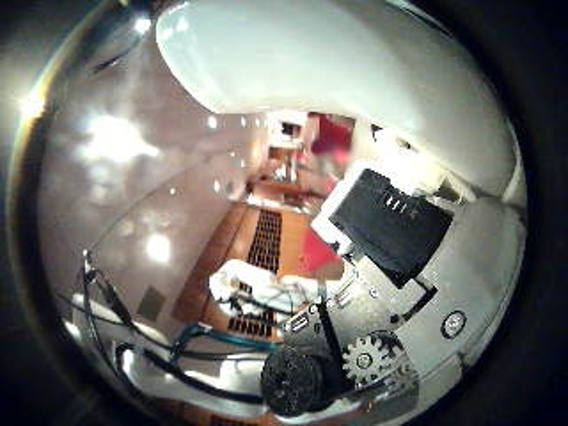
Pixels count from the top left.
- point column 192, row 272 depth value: 101 in.
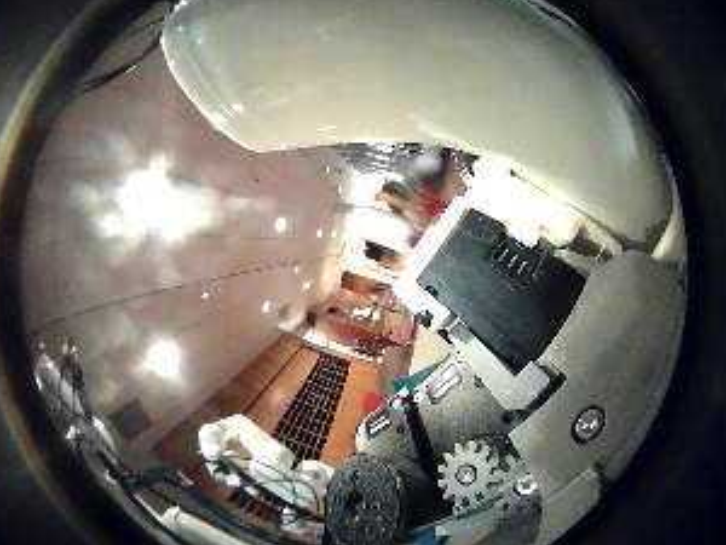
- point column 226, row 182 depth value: 71 in.
